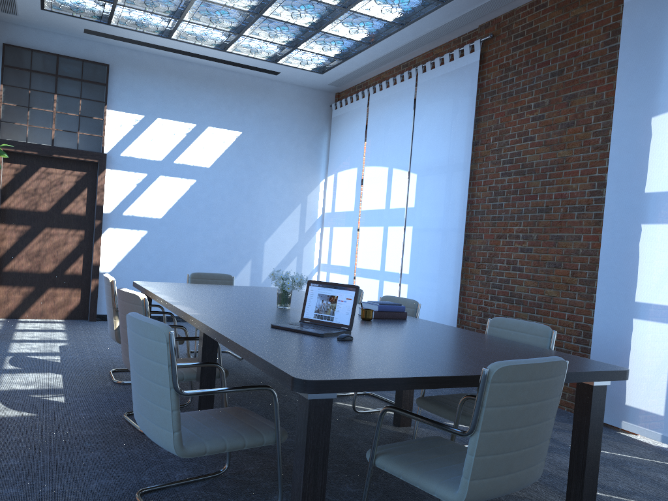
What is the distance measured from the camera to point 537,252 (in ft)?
18.6

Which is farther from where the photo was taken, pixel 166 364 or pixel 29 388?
pixel 29 388

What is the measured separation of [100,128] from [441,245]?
5146mm

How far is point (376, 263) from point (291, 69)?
3.27 meters

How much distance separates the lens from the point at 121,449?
3462mm

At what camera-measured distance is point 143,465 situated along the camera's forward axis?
3241mm

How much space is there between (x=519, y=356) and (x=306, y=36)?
19.0 feet

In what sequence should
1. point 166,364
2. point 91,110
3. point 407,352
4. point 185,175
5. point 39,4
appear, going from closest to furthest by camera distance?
point 166,364, point 407,352, point 39,4, point 91,110, point 185,175

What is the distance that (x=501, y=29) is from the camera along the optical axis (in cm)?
630

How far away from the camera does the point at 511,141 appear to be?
6079 millimetres

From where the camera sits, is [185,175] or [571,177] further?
[185,175]

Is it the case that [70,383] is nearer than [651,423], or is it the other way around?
[651,423]

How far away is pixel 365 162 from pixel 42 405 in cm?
583

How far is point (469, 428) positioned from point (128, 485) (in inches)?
72.5

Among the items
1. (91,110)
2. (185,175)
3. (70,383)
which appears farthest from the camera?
(185,175)

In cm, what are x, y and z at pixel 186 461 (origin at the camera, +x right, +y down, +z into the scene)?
(-86, 109, 335)

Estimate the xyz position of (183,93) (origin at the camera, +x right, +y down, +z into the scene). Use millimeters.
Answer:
(-2295, -2747, 8824)

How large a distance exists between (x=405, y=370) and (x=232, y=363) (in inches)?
163

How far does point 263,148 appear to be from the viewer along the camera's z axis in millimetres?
9446

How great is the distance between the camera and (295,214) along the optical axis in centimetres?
978

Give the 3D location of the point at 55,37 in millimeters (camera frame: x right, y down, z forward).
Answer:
(-3865, -3272, 8011)

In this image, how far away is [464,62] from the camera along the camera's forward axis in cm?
673

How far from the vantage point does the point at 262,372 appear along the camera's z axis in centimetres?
586
